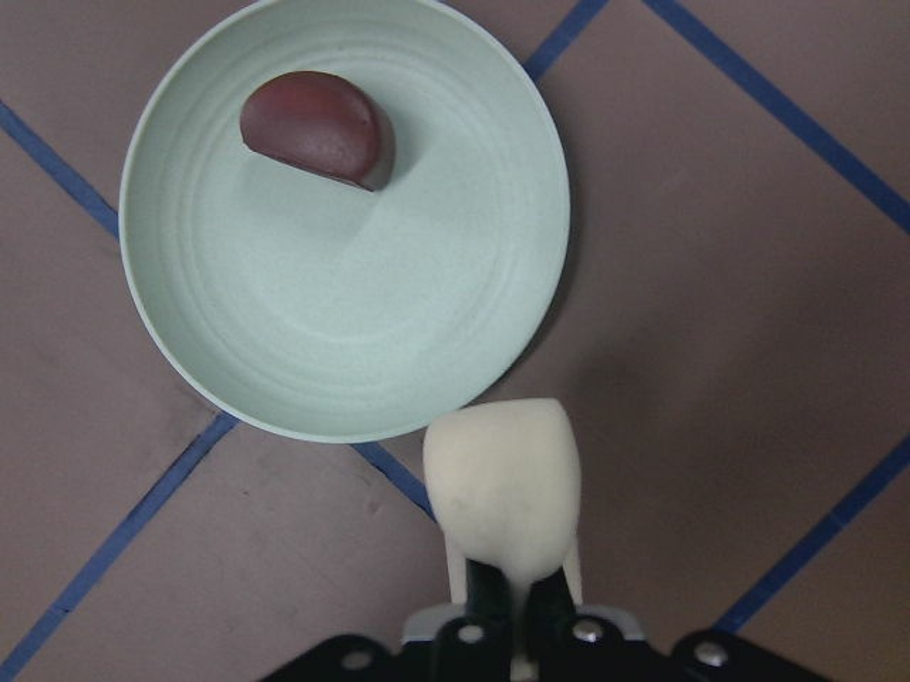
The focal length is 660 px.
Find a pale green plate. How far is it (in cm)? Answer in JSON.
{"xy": [333, 311], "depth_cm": 31.1}
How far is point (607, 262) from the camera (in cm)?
30.0
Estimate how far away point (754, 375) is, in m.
0.296
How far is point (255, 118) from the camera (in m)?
0.273
